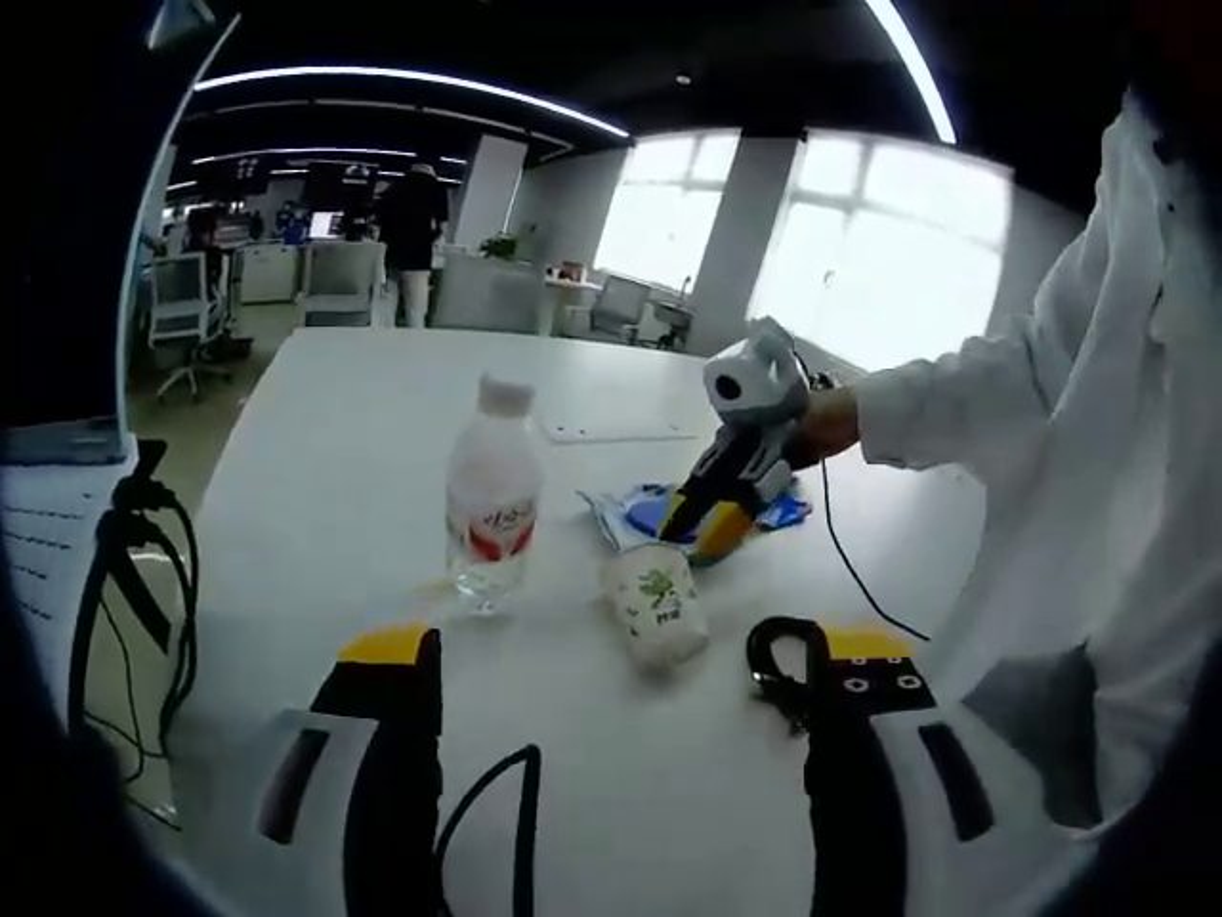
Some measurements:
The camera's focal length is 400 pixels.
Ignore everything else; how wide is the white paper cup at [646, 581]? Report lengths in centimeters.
Looks like 5.9cm.
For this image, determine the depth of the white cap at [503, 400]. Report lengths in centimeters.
Roughly 20.5cm from the viewpoint.
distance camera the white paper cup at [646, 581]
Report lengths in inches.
The camera is 10.8in from the white paper cup at [646, 581].
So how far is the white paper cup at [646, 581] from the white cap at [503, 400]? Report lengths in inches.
Somewhere around 6.3in.
